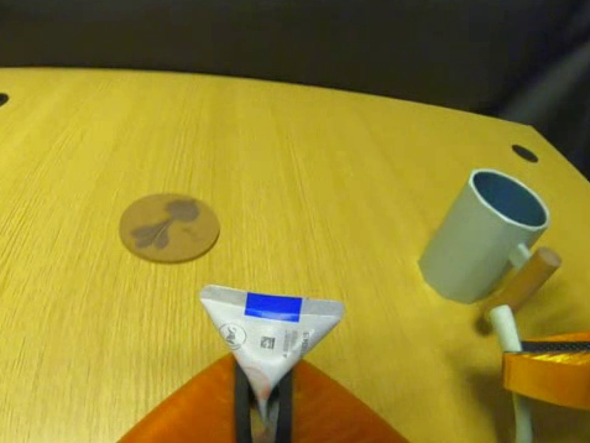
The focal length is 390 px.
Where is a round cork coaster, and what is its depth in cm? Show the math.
Position in the image: (168, 229)
Opposite edges: (119, 227), (219, 227)
Size in pixels = 219 - 119 = 100 px
Actual size ≈ 8.2 cm
Distance = focal length * actual size / size in pixels = 390 * 8.2 / 100 = 32.0 cm
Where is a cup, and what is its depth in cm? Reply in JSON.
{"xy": [499, 217], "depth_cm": 23.7}
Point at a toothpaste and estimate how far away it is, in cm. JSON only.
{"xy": [273, 328], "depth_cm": 12.4}
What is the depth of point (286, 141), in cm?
45.1
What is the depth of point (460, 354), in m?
0.252
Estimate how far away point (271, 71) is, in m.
0.568
